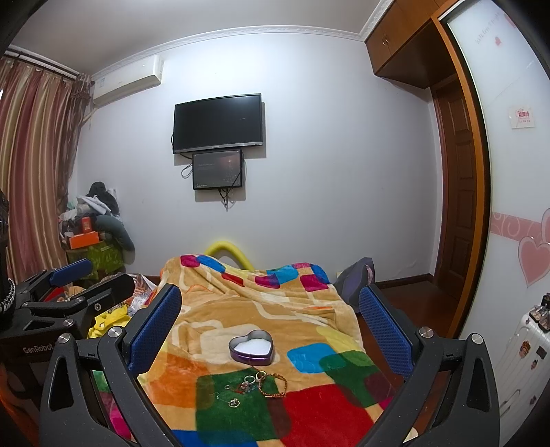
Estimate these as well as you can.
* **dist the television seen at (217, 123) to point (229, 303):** 4.5 feet
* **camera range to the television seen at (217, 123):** 4.8 feet
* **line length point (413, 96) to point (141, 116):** 8.7 feet
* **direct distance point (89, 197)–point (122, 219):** 1.4 feet
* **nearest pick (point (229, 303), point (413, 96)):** point (229, 303)
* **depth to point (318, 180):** 5.3 feet
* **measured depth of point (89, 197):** 4.6 feet
